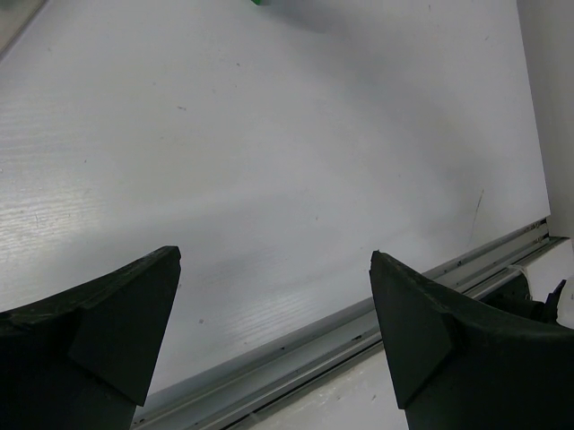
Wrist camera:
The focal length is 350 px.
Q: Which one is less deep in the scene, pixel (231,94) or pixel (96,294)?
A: pixel (96,294)
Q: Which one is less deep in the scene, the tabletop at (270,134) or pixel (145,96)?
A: pixel (145,96)
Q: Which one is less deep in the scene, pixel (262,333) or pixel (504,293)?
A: pixel (262,333)
